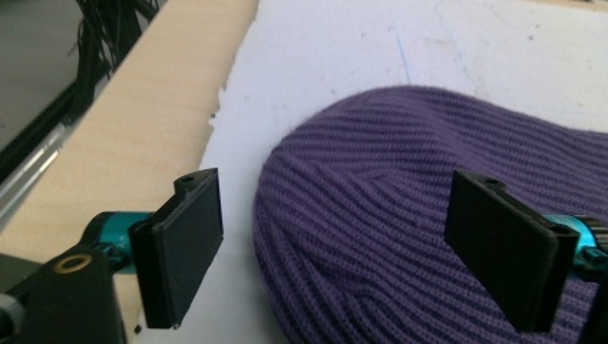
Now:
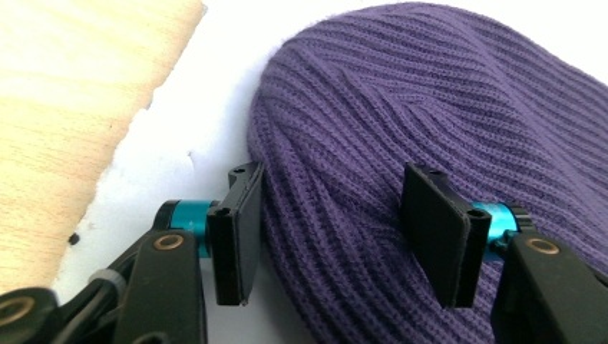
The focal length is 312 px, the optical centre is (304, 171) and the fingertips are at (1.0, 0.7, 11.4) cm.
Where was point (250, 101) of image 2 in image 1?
[252, 201]
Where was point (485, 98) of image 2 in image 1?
[437, 161]
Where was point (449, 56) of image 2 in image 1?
[403, 133]
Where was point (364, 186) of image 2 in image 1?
[344, 257]
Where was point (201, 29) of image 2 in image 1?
[213, 145]
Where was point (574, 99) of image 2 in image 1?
[522, 141]
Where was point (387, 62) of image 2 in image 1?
[354, 149]
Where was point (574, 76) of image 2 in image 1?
[519, 122]
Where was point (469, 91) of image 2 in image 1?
[424, 158]
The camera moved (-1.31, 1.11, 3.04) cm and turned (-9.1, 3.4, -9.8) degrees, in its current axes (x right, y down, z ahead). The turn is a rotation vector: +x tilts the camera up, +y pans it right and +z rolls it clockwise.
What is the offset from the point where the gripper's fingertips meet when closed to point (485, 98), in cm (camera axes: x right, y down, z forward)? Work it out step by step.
Match in image 1: (437, 161)
Lens distortion: small
Corrected for the turn = (437, 161) rotated by (9.1, -3.4, 9.8) degrees = (421, 133)
Shift in x = 421 − 485 = -64 px
Pixels from centre = 421 − 304 = 117 px
Depth = (focal length × move right − pixels from centre × move ahead) / shift = (312 × (-1.31) − 117 × 3.04) / (-64) = (-408.72 − 355.68) / (-64) = -764.4 / (-64) = 11.9 cm
Right of the camera = (x − centre x) × depth / focal length = (485 − 304) × 11.9 / 312 = 6.9 cm
Down from the camera = (y − centre y) × depth / focal length = (98 − 171) × 11.9 / 312 = -2.8 cm
From the fingertips = (right, down, depth) − fingertips = (6.9, -2.8, 11.9) − (1.0, 0.7, 11.4) = (5.9, -3.5, 0.5) cm
If I closed now, would that point be between the fingertips? no
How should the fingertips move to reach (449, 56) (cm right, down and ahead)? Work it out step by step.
Match in image 1: (403, 133)
Lens distortion: small
Corrected for the turn = (403, 133) rotated by (9.1, -3.4, 9.8) degrees = (395, 99)
Shift in x = 395 − 449 = -54 px
Pixels from centre = 395 − 304 = 91 px
Depth = (focal length × move right − pixels from centre × move ahead) / shift = (312 × (-1.31) − 91 × 3.04) / (-54) = (-408.72 − 276.64) / (-54) = -685.36 / (-54) = 12.7 cm
Right of the camera = (x − centre x) × depth / focal length = (449 − 304) × 12.7 / 312 = 5.9 cm
Down from the camera = (y − centre y) × depth / focal length = (56 − 171) × 12.7 / 312 = -4.7 cm
From the fingertips = (right, down, depth) − fingertips = (5.9, -4.7, 12.7) − (1.0, 0.7, 11.4) = (4.9, -5.4, 1.3) cm
If I closed now, would that point be between the fingertips? no
